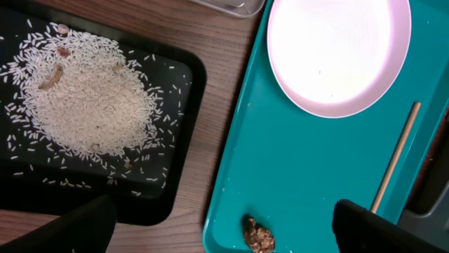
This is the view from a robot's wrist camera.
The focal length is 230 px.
L/R offset to the brown scrap at (x=45, y=85) from the tips?
=> Left: 17.8 centimeters.
Which direction along the image's vertical axis must the gripper shift to point at the brown scrap at (x=45, y=85)?
=> Up.
gripper cam: up or down to line up with the plate at (x=339, y=41)?
=> Up.
